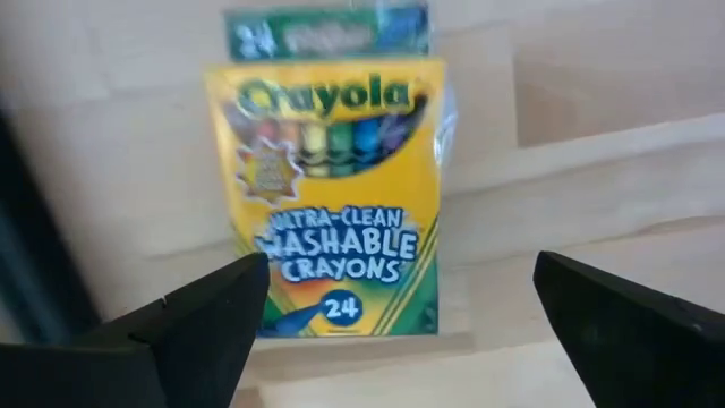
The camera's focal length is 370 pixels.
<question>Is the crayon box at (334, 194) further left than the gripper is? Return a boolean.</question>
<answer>true</answer>
